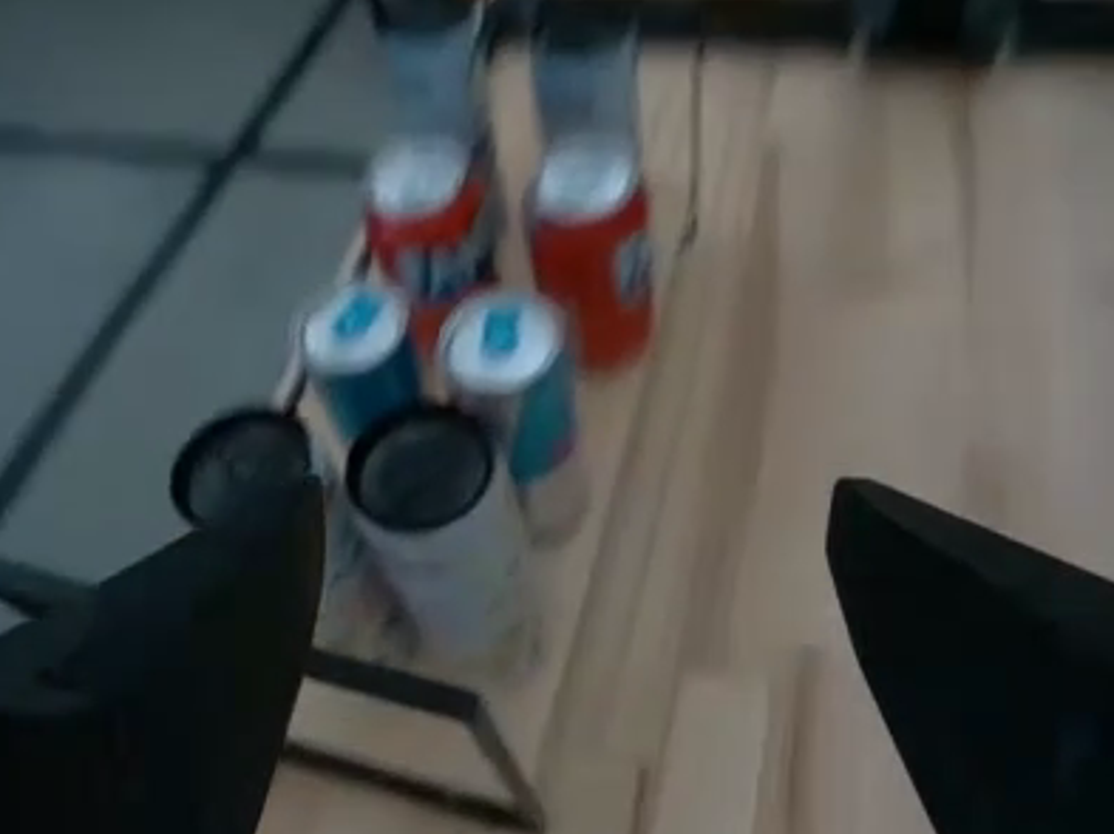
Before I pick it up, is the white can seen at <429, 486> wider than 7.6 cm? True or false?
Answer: false
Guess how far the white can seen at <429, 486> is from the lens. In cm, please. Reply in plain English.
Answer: That's 31.4 cm.
